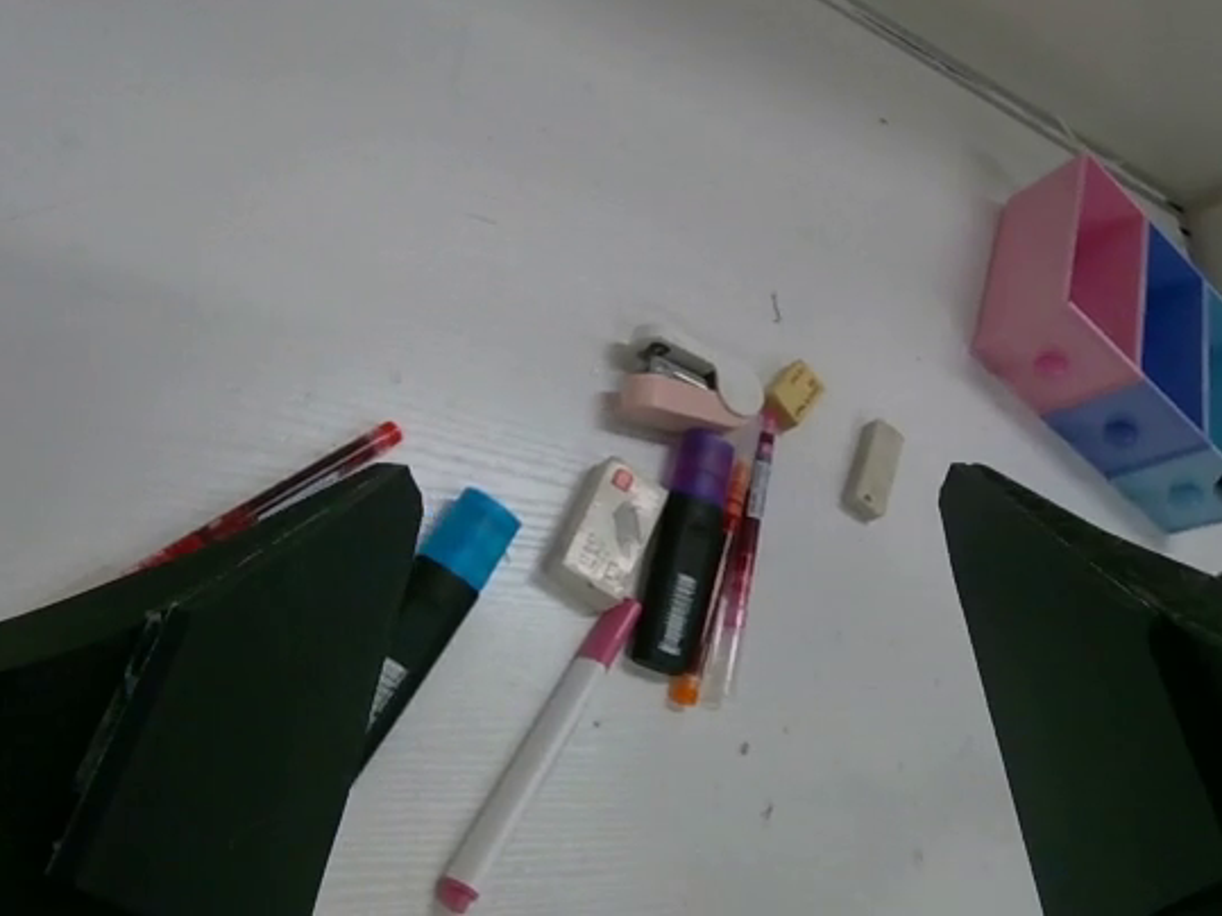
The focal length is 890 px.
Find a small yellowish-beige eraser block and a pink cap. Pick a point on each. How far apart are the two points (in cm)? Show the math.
Small yellowish-beige eraser block: at (792, 393), depth: about 44.3 cm
Pink cap: at (611, 631), depth: about 34.3 cm
Offset in the image plane: about 12.1 cm
Depth offset = 44.3 - 34.3 = 10.0 cm
Total distance = sqrt(offset in the image plane^2 + depth offset^2) = sqrt(12.1^2 + 10.0^2) = 15.7 cm
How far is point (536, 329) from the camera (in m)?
0.38
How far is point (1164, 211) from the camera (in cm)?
90.1
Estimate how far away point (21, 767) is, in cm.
6.6
